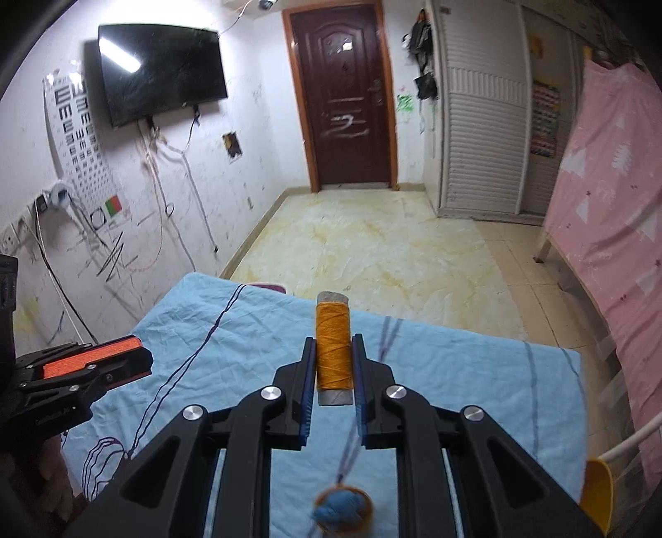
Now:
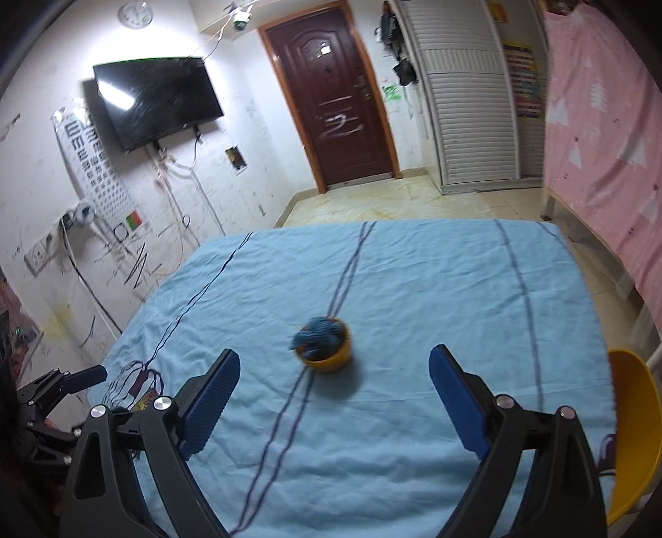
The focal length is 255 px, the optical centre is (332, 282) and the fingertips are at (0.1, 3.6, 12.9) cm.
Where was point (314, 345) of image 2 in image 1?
[338, 522]
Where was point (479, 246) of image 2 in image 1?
[508, 387]
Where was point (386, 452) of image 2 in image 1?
out of view
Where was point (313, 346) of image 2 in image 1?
[339, 523]
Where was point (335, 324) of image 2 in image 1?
[360, 502]
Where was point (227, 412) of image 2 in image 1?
out of view
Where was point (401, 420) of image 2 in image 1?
out of view
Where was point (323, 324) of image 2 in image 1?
[349, 506]
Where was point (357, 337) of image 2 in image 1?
[374, 496]
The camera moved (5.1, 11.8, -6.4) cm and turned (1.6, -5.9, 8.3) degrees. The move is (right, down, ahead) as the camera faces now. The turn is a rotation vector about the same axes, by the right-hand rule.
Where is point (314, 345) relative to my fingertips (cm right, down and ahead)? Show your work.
Same point in image 1: (338, 522)
Lens distortion: too large to triangulate
Depth ≈ 17.2 cm
Right of the camera ≈ -1.2 cm
Down from the camera ≈ 4.4 cm
Offset = (right, down, depth) − fingertips = (-1.2, 4.4, 17.2) − (0.1, 3.6, 12.9) = (-1.3, 0.8, 4.3) cm
Between the fingers? no
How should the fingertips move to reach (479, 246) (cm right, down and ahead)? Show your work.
Same point in image 1: (508, 387)
Lens distortion: too large to triangulate
Depth ≈ 23.1 cm
Right of the camera ≈ 15.4 cm
Down from the camera ≈ -3.7 cm
Offset = (right, down, depth) − fingertips = (15.4, -3.7, 23.1) − (0.1, 3.6, 12.9) = (15.3, -7.3, 10.2) cm
Between the fingers? no
